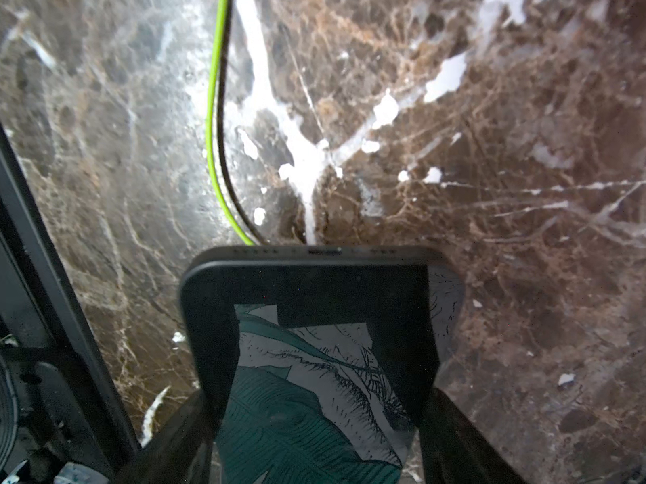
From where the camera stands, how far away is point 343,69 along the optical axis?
0.292 ft

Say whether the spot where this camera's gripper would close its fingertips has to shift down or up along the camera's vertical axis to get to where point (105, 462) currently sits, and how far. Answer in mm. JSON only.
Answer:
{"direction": "down", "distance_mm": 67}

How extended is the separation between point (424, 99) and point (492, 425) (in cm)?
15.3

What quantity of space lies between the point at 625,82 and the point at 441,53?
0.190 feet

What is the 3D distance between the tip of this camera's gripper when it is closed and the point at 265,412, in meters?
0.020

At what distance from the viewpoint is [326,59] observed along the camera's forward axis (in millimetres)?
88

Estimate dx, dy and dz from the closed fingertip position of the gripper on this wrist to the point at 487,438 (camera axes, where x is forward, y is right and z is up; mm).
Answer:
(53, 91, -46)

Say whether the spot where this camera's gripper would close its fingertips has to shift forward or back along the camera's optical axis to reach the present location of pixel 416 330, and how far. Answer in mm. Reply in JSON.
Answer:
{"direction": "back", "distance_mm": 23}

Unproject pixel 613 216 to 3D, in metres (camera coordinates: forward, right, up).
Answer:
(0.104, 0.106, 0.009)

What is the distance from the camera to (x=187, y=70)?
90mm

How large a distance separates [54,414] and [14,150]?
132 mm

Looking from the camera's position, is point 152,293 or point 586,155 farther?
point 152,293

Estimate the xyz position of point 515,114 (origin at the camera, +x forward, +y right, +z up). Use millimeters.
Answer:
(93, 63, 39)

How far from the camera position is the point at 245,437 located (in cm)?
8.6

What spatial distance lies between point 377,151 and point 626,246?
0.334ft

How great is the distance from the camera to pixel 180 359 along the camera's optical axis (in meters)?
0.133

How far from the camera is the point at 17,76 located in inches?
3.58

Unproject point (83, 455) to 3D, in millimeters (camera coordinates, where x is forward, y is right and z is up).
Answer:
(149, -139, -116)

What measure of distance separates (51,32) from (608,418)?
0.278 meters

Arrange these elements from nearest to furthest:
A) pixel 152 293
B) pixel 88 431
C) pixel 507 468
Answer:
pixel 507 468 → pixel 152 293 → pixel 88 431

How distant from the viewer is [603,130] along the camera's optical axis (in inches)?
3.70

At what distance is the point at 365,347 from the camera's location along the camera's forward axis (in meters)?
0.072

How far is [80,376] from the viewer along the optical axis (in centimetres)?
13.8

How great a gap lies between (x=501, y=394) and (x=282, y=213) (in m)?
0.135

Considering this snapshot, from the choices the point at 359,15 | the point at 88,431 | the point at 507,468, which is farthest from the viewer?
the point at 88,431

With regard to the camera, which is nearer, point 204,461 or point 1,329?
point 204,461

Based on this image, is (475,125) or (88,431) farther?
(88,431)
